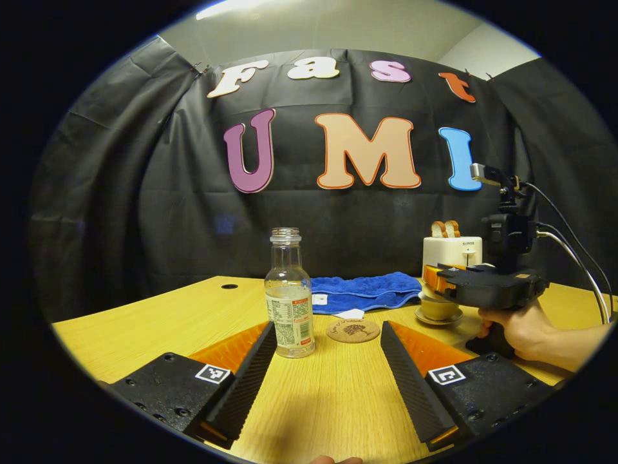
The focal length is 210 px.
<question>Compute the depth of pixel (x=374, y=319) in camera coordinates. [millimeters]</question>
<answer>The camera is 355 mm from pixel (x=374, y=319).</answer>
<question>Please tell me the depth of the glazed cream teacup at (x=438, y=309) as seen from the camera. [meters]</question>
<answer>The camera is 0.277 m from the glazed cream teacup at (x=438, y=309).</answer>
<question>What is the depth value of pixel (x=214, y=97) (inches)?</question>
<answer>Approximately 28.8 in.</answer>
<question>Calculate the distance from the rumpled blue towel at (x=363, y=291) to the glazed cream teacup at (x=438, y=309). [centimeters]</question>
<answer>Roughly 20.8 cm in a straight line.</answer>
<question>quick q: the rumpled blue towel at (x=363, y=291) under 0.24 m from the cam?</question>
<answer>No</answer>
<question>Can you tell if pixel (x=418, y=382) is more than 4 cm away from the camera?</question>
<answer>Yes</answer>
